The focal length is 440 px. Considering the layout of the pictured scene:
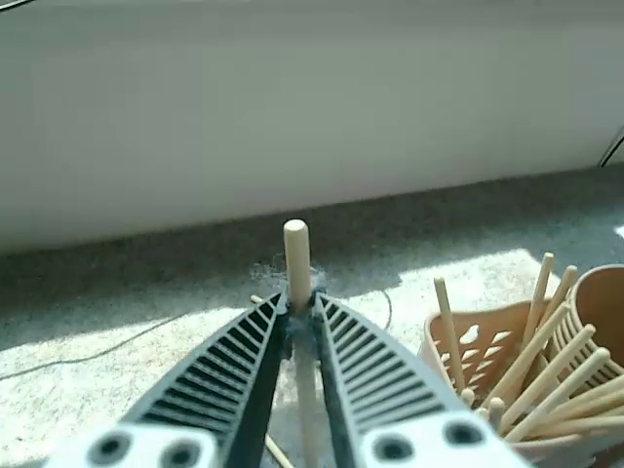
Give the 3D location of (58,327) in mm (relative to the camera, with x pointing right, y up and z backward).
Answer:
(-235, -84, -410)

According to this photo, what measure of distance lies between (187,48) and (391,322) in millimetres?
320

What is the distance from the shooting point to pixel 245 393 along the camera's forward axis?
0.09 metres

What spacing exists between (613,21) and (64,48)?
1.916 ft

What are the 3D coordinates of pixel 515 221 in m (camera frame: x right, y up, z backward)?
(0.268, 0.020, -0.582)

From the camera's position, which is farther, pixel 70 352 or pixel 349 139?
pixel 349 139

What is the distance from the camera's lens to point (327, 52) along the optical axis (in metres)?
0.43

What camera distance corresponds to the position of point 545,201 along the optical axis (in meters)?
0.62

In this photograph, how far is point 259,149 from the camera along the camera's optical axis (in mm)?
484

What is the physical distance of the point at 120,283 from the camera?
456 millimetres

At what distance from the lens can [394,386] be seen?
9.0cm

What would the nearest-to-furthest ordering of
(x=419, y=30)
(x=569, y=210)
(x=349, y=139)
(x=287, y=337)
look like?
(x=287, y=337) → (x=419, y=30) → (x=349, y=139) → (x=569, y=210)

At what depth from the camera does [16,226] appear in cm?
45.2

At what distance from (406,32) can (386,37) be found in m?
0.02

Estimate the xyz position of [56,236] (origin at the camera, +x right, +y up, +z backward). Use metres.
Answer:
(-0.275, 0.000, -0.475)

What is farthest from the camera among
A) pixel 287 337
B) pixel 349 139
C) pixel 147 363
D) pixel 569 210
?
pixel 569 210

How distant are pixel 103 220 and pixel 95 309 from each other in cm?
10.3

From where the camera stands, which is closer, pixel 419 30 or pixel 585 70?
pixel 419 30

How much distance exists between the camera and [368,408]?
0.281ft

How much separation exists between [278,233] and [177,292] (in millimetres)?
140

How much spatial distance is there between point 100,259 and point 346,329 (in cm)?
43.6

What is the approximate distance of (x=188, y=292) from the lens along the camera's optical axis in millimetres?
453

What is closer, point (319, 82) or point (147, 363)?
point (147, 363)
